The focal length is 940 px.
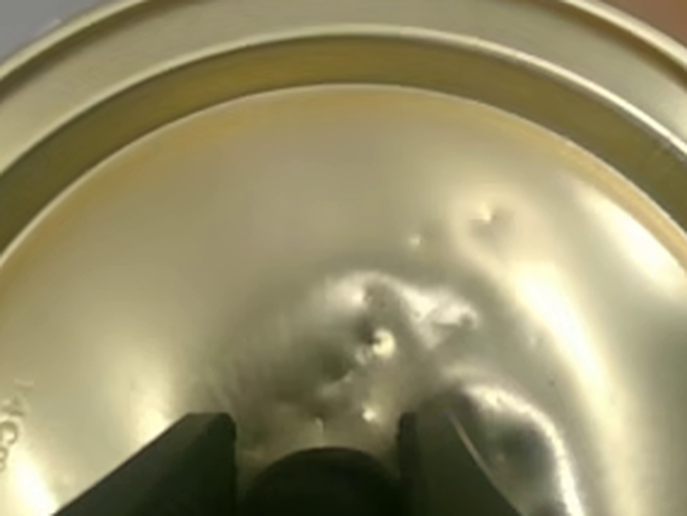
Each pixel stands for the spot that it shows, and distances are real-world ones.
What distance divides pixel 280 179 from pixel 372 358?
31 millimetres

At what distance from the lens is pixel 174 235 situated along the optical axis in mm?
147

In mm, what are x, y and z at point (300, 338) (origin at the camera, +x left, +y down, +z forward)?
(6, 12, 142)

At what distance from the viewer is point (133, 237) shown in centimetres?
14.7

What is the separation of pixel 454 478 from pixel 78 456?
66 mm

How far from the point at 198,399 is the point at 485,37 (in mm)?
68

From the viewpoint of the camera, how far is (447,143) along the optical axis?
0.465ft

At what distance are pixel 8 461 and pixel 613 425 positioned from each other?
0.09 meters

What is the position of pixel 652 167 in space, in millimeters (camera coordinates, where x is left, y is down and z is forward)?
(-45, -13, 134)

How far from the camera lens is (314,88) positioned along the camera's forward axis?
0.478ft

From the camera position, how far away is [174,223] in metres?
0.15

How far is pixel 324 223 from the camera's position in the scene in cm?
14.4

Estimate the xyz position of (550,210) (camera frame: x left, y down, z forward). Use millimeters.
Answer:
(-31, -7, 139)

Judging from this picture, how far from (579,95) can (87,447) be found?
89mm

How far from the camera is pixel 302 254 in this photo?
14.4cm

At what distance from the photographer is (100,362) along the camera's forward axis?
14.5cm

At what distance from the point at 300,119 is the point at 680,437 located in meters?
0.07

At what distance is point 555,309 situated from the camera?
0.14 meters
